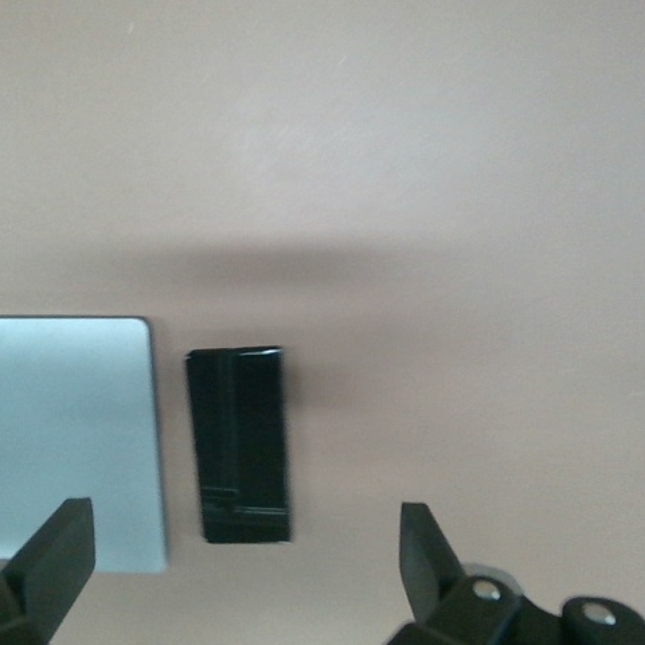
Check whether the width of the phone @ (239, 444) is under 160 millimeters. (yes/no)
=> Yes
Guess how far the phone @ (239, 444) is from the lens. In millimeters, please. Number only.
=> 395
